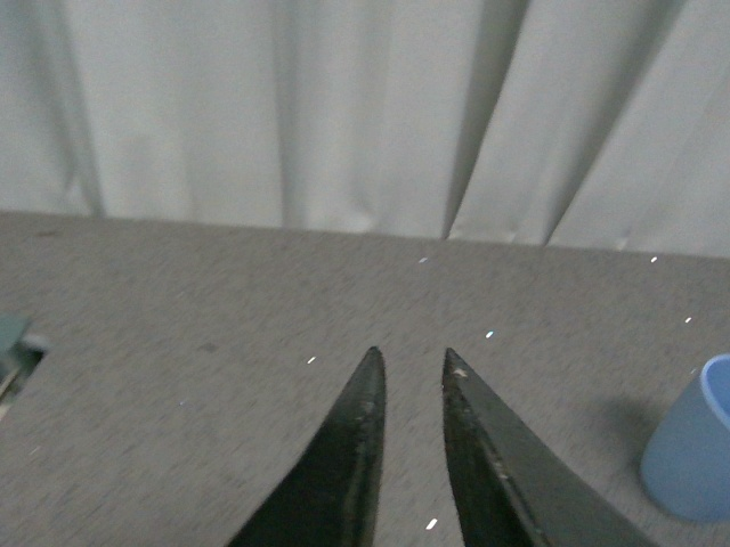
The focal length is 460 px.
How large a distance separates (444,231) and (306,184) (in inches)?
6.84

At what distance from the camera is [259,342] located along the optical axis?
40.9cm

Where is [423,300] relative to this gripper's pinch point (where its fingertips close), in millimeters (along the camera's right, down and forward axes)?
(53, -1, 370)

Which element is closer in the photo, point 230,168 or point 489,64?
point 489,64

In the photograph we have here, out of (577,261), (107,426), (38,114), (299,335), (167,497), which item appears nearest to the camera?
(167,497)

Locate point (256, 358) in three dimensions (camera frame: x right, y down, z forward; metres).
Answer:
(-0.094, 0.068, 0.395)

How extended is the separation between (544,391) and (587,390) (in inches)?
1.63

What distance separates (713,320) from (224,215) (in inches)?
21.83

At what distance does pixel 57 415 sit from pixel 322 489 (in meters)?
0.365

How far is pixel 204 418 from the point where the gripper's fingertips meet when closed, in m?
0.290

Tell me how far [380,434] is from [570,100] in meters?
0.471

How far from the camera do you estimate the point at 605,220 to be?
0.537 meters

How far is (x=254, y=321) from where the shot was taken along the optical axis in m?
0.428

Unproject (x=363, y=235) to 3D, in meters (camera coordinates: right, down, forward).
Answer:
(-0.001, -0.054, 0.549)

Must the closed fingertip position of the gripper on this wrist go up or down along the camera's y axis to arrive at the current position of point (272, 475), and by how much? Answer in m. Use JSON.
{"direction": "down", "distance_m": 0.115}

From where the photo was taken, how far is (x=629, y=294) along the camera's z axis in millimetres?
509

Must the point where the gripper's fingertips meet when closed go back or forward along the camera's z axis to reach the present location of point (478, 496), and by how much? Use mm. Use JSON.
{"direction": "back", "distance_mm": 28}

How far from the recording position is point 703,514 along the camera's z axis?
305 mm

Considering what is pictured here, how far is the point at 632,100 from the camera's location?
1.416ft

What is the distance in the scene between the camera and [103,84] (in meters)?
0.426

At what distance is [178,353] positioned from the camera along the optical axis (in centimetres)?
39.3

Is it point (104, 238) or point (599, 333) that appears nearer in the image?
point (599, 333)

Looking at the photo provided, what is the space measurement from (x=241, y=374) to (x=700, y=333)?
46.3 cm

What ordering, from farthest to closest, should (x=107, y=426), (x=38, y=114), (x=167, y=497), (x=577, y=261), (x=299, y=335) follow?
(x=577, y=261), (x=38, y=114), (x=299, y=335), (x=107, y=426), (x=167, y=497)

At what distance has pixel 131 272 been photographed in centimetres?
46.5

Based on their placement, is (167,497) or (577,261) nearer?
(167,497)

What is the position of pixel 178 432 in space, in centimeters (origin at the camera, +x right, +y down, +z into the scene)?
(-13.8, 11.3, 33.6)
